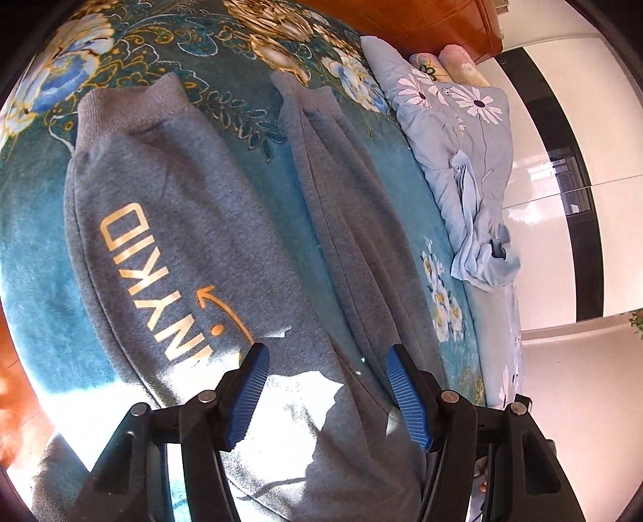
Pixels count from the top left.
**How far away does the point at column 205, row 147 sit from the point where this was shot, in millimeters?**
133mm.

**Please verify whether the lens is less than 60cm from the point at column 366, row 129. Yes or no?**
Yes.

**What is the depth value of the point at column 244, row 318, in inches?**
6.1in.

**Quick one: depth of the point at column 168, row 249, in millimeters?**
122mm.

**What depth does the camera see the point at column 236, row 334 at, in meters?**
0.148m.

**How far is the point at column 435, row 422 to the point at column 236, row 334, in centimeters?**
12.4cm.

